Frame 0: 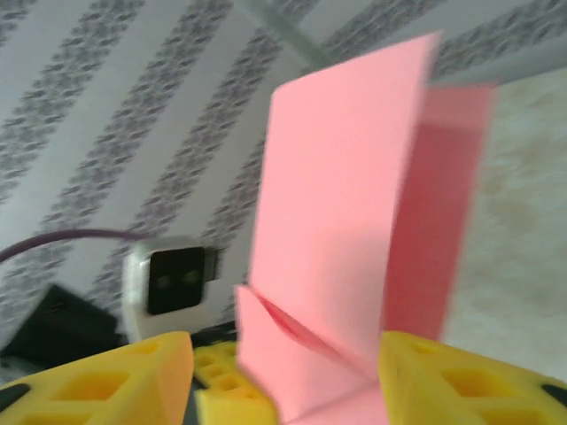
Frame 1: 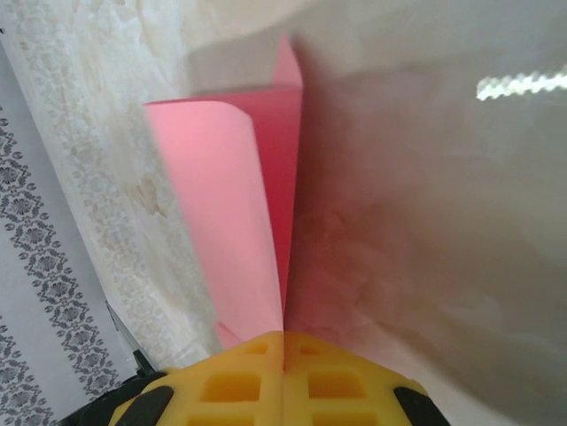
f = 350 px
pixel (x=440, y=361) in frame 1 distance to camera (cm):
8.3
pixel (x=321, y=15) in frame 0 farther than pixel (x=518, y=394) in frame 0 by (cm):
65.2
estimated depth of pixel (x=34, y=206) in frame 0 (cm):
63.5
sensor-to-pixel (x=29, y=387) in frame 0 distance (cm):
6.3
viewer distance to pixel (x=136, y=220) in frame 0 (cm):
70.4
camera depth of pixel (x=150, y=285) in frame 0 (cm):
18.9
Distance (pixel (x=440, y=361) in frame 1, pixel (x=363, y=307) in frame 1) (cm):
2.3
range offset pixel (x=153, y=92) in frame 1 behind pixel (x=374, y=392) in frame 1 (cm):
9.6
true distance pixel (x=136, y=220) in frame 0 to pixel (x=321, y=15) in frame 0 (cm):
56.5
